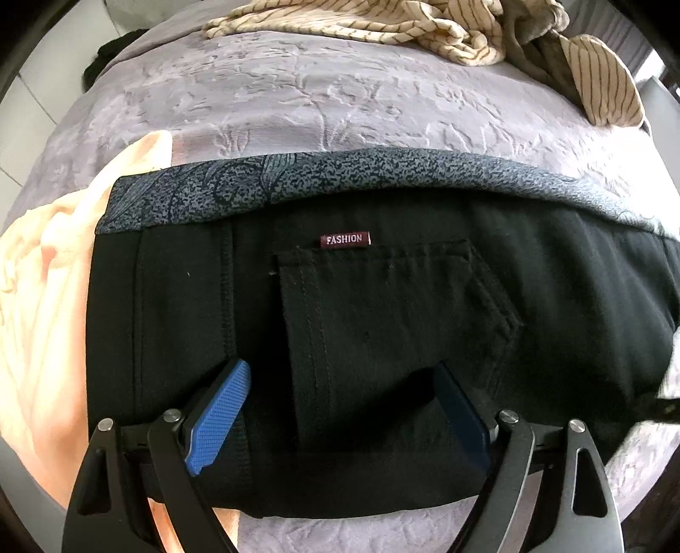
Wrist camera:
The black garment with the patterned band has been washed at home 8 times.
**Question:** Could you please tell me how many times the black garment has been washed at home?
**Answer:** It has been washed at home 8 times.

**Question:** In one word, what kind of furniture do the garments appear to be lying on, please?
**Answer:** Bed

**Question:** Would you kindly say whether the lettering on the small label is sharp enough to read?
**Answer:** Yes, the lettering on the label is clear enough to read.

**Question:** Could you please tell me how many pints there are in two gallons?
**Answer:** 16 pints

**Question:** please estimate depth for the lilac bedspread near column 297, row 98
**Answer:** Around 7.0 in

**Question:** I want to know how far pixel column 452, row 106 is from the camera.
**Answer:** Around 7.1 in

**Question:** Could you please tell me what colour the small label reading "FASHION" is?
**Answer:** The label is dark red, or maroon.

